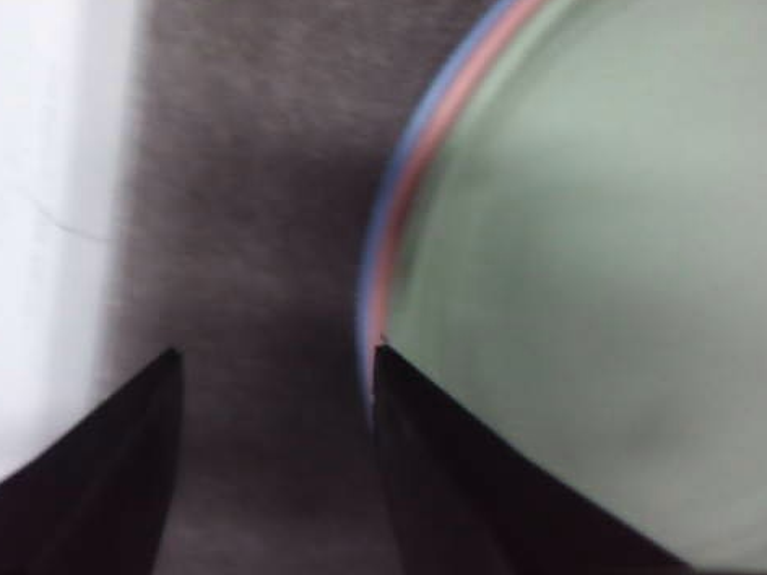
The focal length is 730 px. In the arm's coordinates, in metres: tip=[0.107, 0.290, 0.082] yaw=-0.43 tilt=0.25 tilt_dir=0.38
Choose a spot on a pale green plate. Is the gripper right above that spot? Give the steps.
Pale green plate: at (590, 276)
Spot straight below the gripper: (235, 266)
Error right in the image ≈ 0.091 m
Error up in the image ≈ -0.002 m
Image right, in the arm's axes = (cos(yaw), sin(yaw)) = (cos(-0.43), sin(-0.43)) = (0.909, -0.417)
Image up, in the arm's axes = (-sin(yaw), cos(yaw)) = (0.417, 0.909)
Move = error right × image right + error up × image up = 0.091 × (0.909, -0.417) + (-0.002) × (0.417, 0.909) = (0.082, -0.040) m
Target = tip + move = (0.107, 0.290) + (0.082, -0.040) = (0.189, 0.250) m
Length of the move = √(0.082² + (-0.040)²) = 0.091 m
Lined up (within 0.02 m)? 0.091 ≥ 0.02, so no
